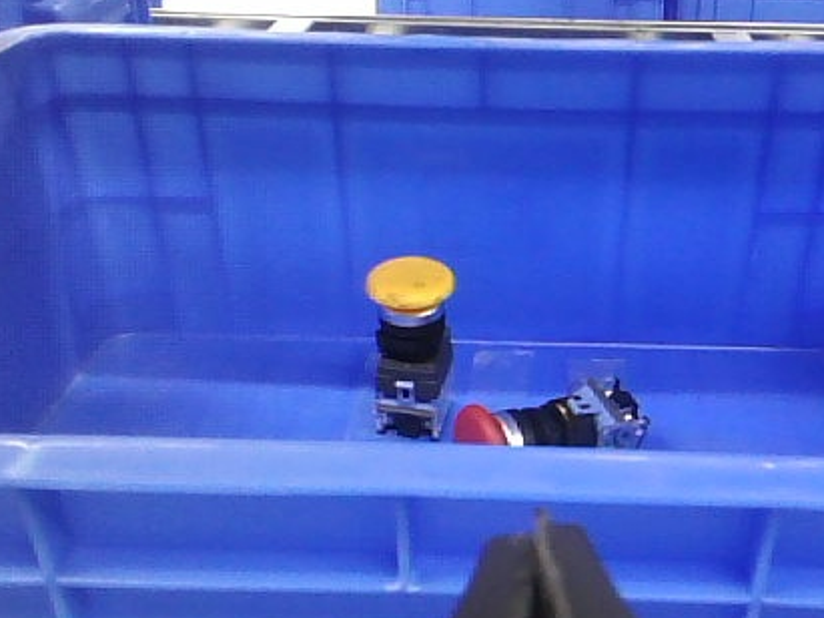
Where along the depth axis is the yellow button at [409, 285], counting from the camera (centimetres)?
43
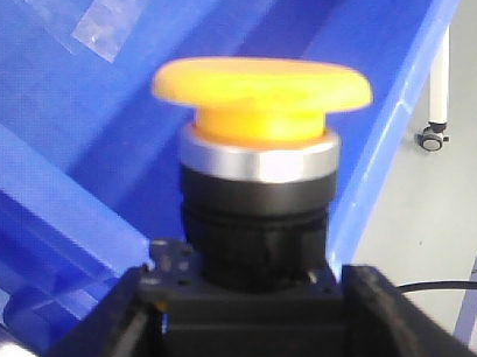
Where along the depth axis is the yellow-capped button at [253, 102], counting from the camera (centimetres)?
10
